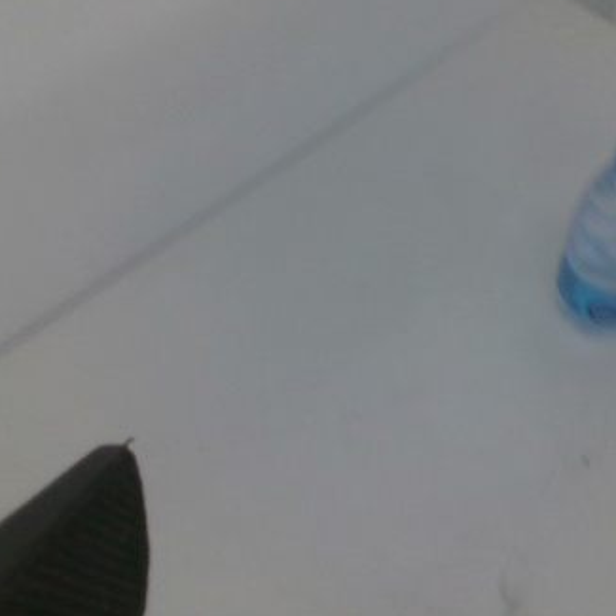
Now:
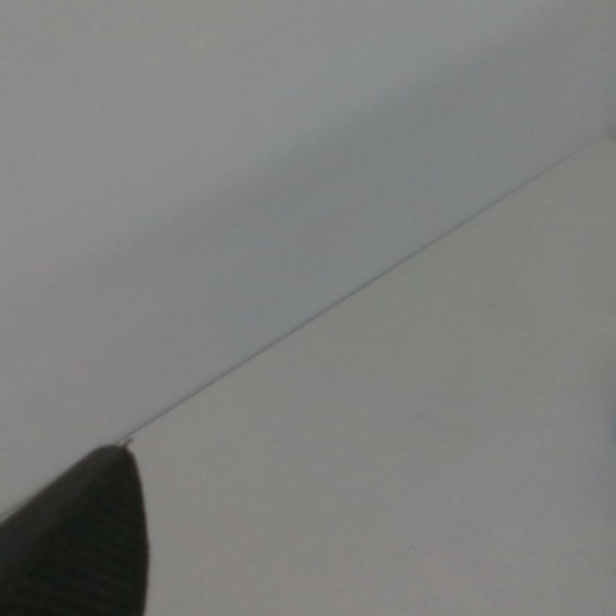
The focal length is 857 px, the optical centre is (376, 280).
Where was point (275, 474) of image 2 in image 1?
[214, 348]
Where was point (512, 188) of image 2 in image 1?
[450, 45]
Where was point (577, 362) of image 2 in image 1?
[516, 225]
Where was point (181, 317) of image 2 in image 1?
[102, 190]
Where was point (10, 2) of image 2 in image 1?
out of view
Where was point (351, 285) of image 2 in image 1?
[284, 152]
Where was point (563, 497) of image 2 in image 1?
[502, 358]
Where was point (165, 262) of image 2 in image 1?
[80, 131]
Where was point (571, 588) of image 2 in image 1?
[510, 444]
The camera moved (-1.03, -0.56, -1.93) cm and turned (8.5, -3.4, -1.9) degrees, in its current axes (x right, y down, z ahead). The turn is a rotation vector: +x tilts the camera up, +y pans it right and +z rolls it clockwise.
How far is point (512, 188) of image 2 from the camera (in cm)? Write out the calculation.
Match in image 1: (450, 45)
Lens distortion: small
Without the rotation = (450, 45) rotated by (-8.5, 3.4, 1.9) degrees = (504, 179)
Shift in y = 179 − 188 = -9 px, too small to triangulate
Estimated depth ≈ 84.8 cm
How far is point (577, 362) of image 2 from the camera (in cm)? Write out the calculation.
Match in image 1: (516, 225)
Lens distortion: small
Without the rotation = (516, 225) rotated by (-8.5, 3.4, 1.9) degrees = (569, 358)
Shift in x = 569 − 577 = -8 px, too small to triangulate
Estimated depth ≈ 69.4 cm
